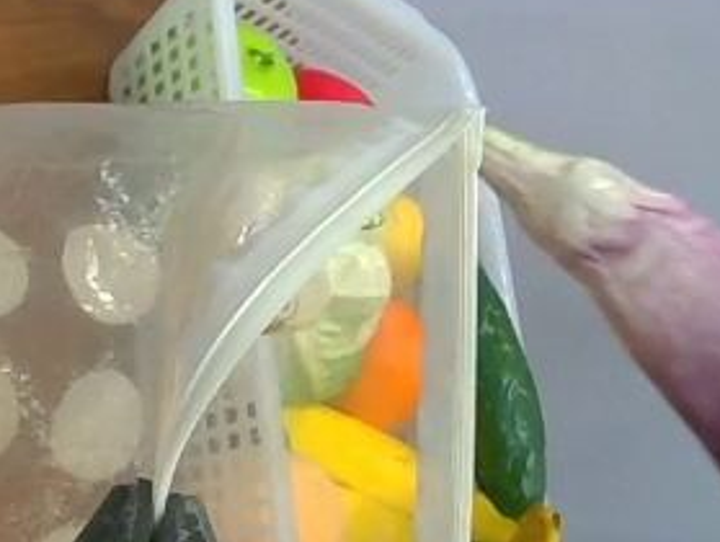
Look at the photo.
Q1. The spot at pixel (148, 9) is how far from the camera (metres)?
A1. 0.554 m

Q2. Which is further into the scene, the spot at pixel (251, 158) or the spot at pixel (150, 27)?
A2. the spot at pixel (150, 27)

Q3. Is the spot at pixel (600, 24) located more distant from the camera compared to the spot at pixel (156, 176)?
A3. yep

